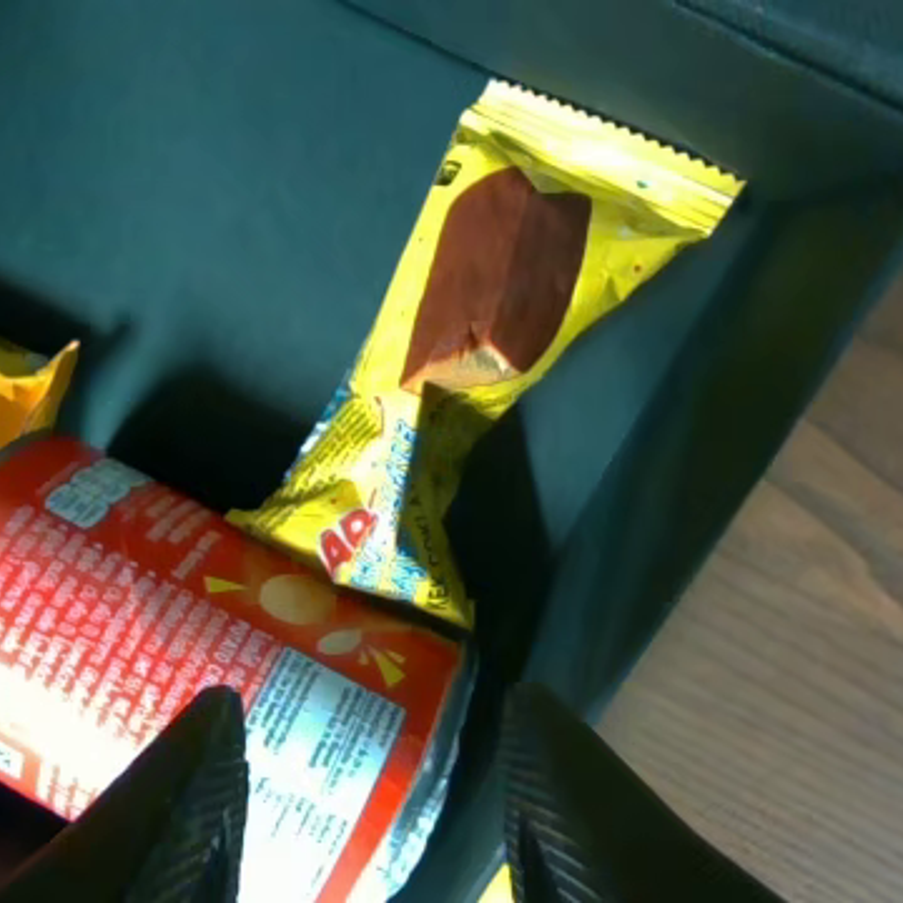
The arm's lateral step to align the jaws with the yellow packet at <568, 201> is 0.037 m right.
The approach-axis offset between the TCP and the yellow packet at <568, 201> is 0.082 m.
